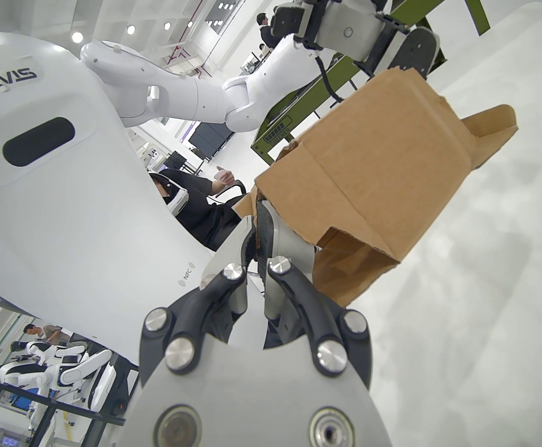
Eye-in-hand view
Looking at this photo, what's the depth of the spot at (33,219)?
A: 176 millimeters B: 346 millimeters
A
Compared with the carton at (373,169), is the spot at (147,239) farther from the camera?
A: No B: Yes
B
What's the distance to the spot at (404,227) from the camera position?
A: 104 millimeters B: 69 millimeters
A
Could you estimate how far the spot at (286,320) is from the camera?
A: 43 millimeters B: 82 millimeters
B
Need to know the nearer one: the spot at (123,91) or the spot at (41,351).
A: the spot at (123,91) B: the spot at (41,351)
A
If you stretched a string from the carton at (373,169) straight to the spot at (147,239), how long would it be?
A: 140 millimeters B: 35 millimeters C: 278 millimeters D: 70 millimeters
C
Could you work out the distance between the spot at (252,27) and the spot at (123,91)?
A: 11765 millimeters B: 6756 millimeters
B
